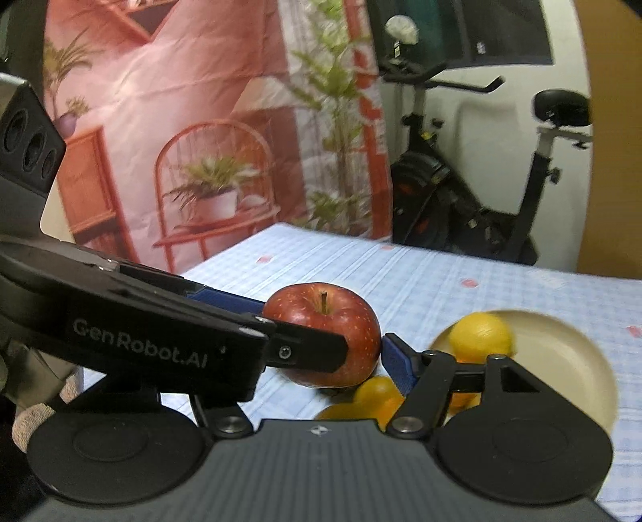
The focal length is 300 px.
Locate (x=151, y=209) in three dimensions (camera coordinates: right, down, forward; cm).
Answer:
(-55.2, -20.4, 86.6)

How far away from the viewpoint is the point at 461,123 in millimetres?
1242

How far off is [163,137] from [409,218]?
1.084 metres

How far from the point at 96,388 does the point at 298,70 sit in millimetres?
1139

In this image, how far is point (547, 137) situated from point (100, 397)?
1088 millimetres

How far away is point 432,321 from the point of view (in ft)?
1.118

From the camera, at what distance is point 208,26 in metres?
0.710

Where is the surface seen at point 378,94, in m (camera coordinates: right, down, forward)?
(0.241, -0.740, 1.095)

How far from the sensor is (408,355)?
110 mm

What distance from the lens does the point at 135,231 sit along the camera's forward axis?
2.829 feet

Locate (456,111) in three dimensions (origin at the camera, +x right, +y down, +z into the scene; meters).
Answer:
(0.667, -0.788, 1.236)

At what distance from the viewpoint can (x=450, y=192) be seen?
44.68 inches

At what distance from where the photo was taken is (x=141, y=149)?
0.779 metres

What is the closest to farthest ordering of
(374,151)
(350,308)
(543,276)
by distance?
(350,308) → (543,276) → (374,151)

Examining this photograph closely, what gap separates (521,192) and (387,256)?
3.543ft

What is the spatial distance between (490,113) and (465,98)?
15.0 cm

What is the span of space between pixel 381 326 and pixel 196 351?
30.3cm

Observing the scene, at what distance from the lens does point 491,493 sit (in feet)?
0.118

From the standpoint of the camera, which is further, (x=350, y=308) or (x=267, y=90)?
(x=267, y=90)

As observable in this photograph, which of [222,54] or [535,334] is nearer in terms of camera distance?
[535,334]

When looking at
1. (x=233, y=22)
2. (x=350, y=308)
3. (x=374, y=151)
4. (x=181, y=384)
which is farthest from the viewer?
(x=374, y=151)

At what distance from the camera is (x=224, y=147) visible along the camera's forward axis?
909 mm

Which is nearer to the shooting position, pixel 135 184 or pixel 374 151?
pixel 135 184
